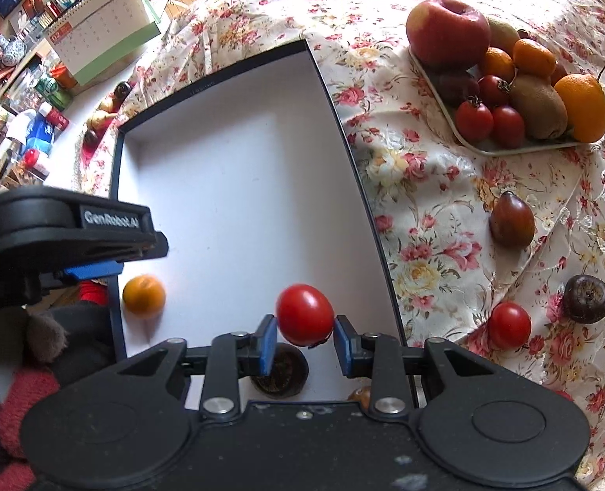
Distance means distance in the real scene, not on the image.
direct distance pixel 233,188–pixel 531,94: 26.9 centimetres
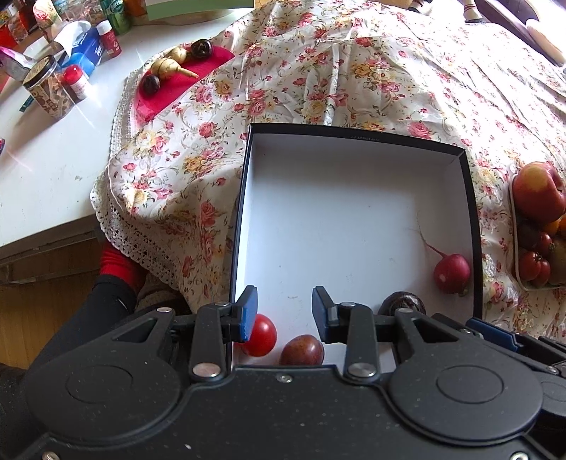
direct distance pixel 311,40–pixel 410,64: 15.1 centimetres
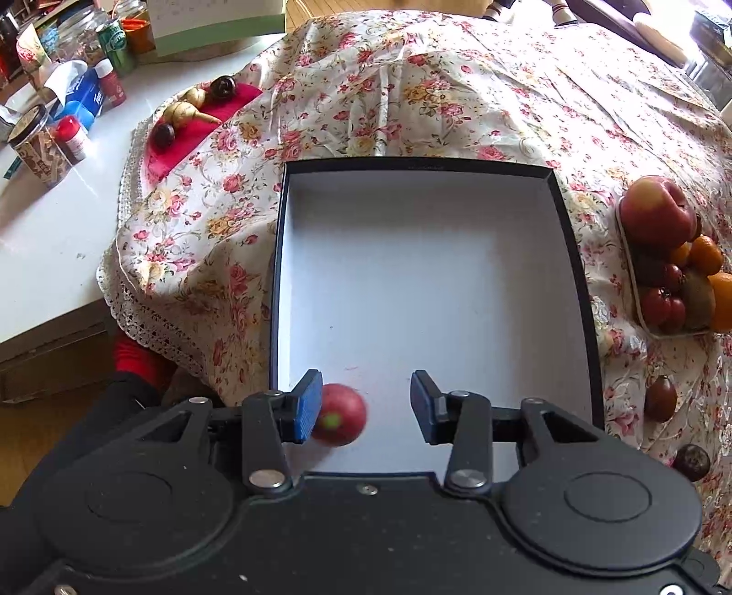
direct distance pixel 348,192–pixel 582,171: 23.4 centimetres
